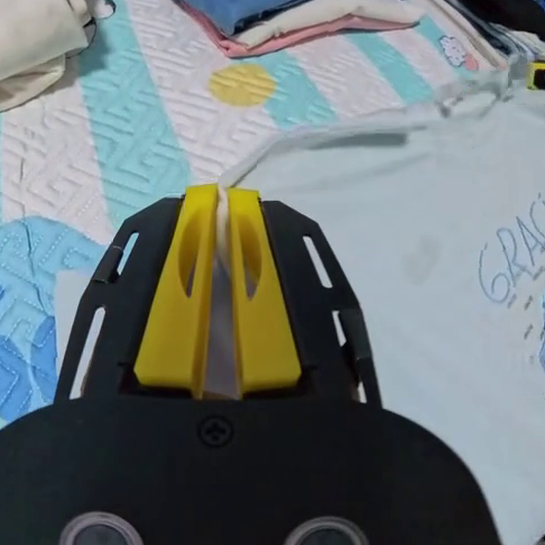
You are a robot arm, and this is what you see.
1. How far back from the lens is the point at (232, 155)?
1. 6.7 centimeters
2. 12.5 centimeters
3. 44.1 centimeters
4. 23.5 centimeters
4. 23.5 centimeters
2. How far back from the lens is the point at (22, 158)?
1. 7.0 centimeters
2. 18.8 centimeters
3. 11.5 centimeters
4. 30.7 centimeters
2. 18.8 centimeters
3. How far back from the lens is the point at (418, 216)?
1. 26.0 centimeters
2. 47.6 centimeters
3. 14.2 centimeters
1. 26.0 centimeters
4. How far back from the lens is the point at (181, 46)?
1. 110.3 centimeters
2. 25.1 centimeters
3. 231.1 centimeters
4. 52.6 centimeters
2. 25.1 centimeters
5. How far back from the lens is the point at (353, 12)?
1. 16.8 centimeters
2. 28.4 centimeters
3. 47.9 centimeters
2. 28.4 centimeters
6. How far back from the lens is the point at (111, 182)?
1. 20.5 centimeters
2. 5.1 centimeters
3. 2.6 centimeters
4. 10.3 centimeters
1. 20.5 centimeters
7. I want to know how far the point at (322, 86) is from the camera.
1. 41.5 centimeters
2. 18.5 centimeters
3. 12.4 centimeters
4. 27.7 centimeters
4. 27.7 centimeters
